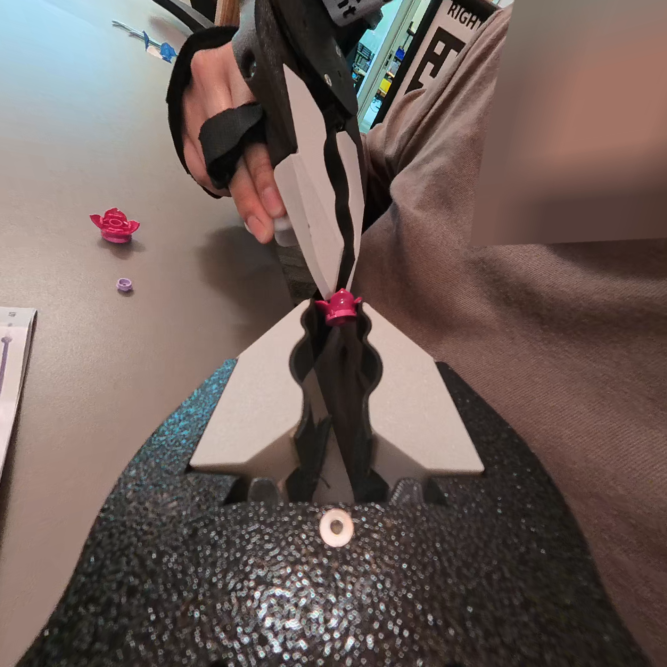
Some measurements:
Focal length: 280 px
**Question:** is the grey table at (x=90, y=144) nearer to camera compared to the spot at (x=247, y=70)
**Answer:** No

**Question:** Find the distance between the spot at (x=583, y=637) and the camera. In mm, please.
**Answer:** 39 mm.

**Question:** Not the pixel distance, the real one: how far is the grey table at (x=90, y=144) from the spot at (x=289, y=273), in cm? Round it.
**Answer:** Best guess: 19 cm.

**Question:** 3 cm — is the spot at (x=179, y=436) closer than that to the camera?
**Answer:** No

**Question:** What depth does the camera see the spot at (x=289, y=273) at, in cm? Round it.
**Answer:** That's 25 cm.

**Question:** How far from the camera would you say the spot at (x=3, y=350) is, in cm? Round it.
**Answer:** It's about 12 cm away.

